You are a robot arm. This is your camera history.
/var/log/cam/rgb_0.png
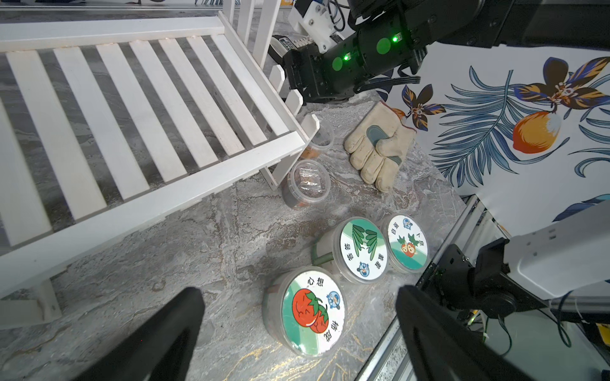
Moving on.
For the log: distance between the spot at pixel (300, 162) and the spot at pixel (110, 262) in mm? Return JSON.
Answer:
{"estimate_mm": 269}
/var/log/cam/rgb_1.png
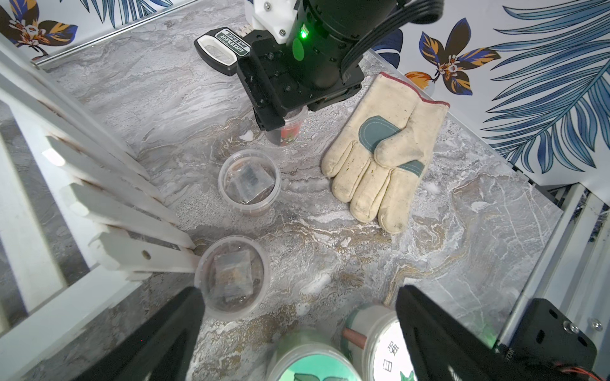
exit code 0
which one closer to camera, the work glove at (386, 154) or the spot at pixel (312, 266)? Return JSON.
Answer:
{"estimate": "spot at pixel (312, 266)"}
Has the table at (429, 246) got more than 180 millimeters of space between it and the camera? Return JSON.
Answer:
{"estimate": true}
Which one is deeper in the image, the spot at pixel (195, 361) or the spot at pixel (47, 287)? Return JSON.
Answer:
{"estimate": "spot at pixel (195, 361)"}
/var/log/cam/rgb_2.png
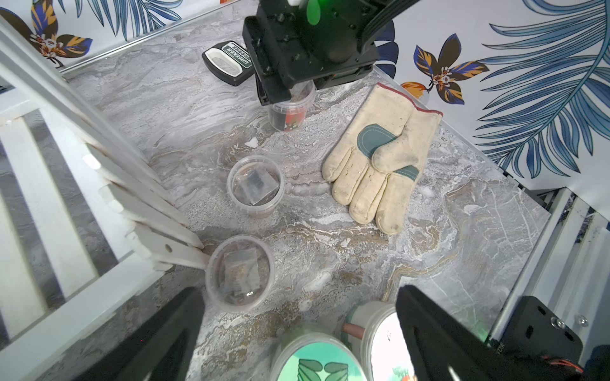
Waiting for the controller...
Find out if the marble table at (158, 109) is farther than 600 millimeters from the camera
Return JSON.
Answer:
{"estimate": false}
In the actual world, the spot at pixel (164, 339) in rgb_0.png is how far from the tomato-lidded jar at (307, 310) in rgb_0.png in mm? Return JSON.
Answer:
{"estimate_mm": 188}
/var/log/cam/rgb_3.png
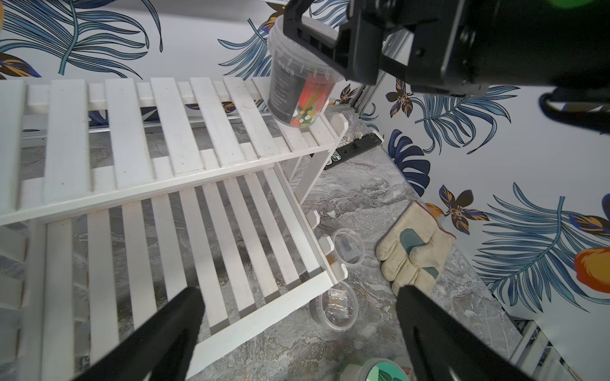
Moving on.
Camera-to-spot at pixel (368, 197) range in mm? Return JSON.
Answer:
{"estimate_mm": 567}
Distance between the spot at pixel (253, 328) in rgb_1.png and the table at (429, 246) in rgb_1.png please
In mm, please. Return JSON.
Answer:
{"estimate_mm": 242}
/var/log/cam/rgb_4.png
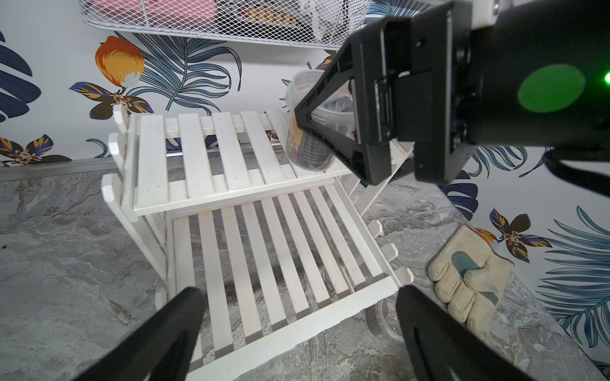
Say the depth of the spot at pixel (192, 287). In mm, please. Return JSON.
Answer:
{"estimate_mm": 91}
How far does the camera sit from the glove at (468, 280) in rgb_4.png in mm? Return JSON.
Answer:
{"estimate_mm": 472}
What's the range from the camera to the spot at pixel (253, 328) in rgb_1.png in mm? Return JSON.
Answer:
{"estimate_mm": 238}
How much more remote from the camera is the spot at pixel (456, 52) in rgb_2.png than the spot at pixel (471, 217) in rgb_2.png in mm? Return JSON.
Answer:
{"estimate_mm": 60}
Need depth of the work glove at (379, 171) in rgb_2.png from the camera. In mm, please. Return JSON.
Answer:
{"estimate_mm": 331}
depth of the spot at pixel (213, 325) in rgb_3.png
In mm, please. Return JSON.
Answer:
{"estimate_mm": 225}
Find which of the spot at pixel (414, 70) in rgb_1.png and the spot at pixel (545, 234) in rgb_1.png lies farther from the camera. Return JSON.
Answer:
{"estimate": "spot at pixel (414, 70) in rgb_1.png"}
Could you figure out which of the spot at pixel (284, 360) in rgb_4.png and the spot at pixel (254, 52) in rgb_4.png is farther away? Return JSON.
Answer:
{"estimate": "spot at pixel (254, 52) in rgb_4.png"}
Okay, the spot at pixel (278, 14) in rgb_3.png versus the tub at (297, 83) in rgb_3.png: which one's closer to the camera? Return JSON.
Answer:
{"estimate": "tub at (297, 83) in rgb_3.png"}
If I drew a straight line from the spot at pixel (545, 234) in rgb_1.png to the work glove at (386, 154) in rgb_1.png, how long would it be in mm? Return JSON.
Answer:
{"estimate_mm": 250}
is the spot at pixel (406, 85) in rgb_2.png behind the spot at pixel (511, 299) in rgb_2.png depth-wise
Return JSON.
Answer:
{"estimate": true}
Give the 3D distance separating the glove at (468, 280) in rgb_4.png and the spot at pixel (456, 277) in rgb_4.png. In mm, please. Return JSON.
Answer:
{"estimate_mm": 22}
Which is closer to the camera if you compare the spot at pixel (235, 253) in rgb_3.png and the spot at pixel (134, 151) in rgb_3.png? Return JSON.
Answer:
{"estimate": "spot at pixel (134, 151) in rgb_3.png"}
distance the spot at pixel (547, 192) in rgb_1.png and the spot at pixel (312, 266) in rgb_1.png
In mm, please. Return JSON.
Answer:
{"estimate_mm": 446}
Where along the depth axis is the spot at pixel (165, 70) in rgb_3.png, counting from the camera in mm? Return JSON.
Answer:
{"estimate_mm": 439}
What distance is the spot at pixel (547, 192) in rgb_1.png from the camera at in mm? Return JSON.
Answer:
{"estimate_mm": 378}
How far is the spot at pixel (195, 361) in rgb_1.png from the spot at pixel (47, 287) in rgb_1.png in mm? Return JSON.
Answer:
{"estimate_mm": 157}
